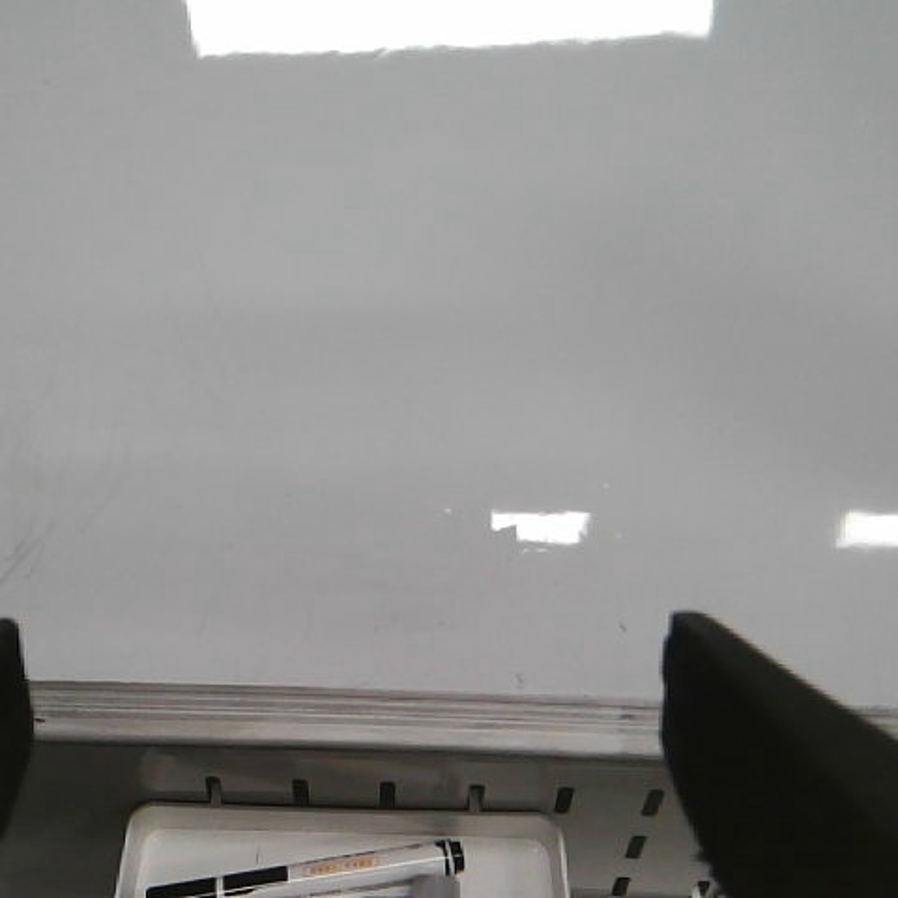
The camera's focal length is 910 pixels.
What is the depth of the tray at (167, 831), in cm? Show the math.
Physical size ≈ 19.9 cm
Edges: (122, 851), (565, 851)
Size in pixels = 565 - 122 = 443 px
Distance from the camera = focal length × physical size / size in pixels = 910 × 19.9 / 443 = 40.9 cm
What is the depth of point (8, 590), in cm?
31.4
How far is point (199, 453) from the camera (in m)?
0.311
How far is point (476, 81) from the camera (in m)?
0.303
